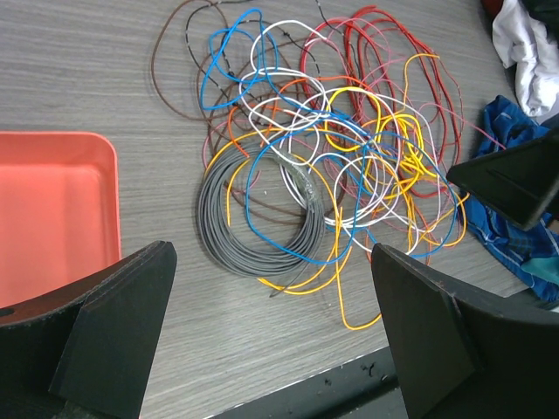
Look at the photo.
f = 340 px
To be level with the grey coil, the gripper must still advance seven centimetres.
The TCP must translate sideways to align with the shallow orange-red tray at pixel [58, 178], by fifteen centimetres to the left.
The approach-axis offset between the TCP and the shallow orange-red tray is nine centimetres.
